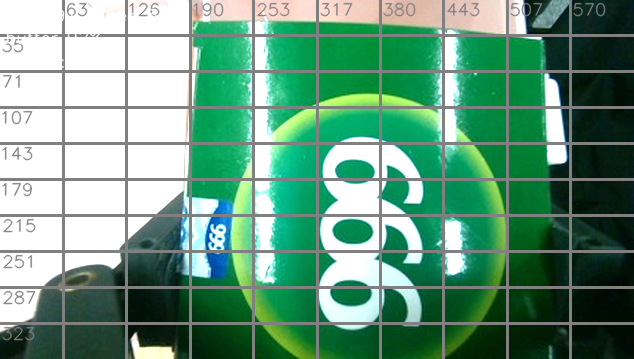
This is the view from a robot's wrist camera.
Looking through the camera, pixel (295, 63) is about 71 millimetres away.
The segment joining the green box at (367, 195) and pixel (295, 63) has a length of 33 millimetres.
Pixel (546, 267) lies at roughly 69 millimetres from the camera.
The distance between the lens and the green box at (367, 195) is 69 millimetres.
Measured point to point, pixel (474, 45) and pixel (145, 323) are 93 millimetres apart.
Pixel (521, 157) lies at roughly 70 millimetres from the camera.
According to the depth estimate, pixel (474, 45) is 72 millimetres from the camera.
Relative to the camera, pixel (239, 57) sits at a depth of 72 millimetres.
